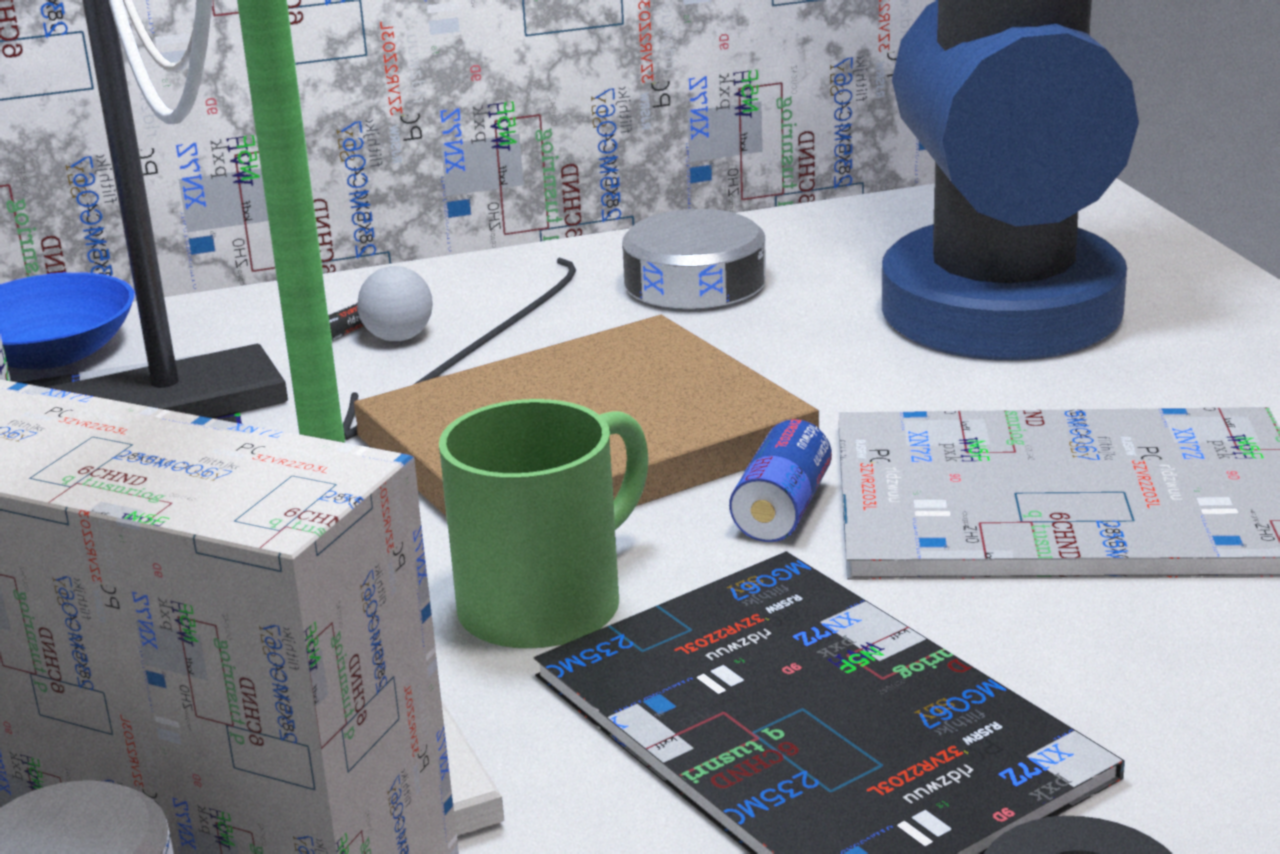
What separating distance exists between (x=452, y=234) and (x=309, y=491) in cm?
84.5

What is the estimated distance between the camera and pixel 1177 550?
82.4 cm

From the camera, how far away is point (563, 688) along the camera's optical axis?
2.507 feet

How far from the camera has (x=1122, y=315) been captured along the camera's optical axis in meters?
1.056

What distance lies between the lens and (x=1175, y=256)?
1148 millimetres

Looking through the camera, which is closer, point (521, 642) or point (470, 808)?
point (470, 808)

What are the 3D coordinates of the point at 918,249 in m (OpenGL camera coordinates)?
(0.159, 0.101, -1.084)

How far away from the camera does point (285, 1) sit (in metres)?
0.581

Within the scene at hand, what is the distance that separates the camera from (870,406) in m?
0.986

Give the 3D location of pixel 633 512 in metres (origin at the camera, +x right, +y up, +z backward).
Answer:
(-0.003, -0.040, -0.898)

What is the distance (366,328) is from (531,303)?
0.319ft

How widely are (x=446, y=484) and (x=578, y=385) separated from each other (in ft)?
0.660

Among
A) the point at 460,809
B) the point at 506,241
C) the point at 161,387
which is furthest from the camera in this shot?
the point at 506,241

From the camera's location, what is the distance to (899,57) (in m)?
1.063

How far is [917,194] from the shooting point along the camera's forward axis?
1.265 meters

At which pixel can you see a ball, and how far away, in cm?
(395,303), 106.3 cm

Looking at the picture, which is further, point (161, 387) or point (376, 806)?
point (161, 387)

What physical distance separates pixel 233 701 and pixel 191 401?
50.7 centimetres

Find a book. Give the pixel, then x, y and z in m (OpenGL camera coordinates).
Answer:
(822, 720), at (0.070, -0.112, -0.727)
